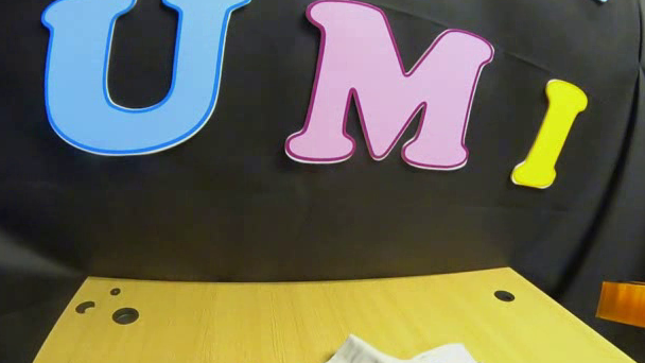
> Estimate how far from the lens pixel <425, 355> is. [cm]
46.0 cm.
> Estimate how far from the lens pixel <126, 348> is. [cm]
43.0 cm.
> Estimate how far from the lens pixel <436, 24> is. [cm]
44.9 cm.
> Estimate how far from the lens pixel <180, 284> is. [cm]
64.7 cm.
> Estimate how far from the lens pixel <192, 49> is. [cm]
41.6 cm.
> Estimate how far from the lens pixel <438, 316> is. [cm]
60.5 cm.
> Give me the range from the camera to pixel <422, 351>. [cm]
49.3 cm.
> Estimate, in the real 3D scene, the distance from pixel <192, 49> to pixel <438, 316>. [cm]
68.9 cm.
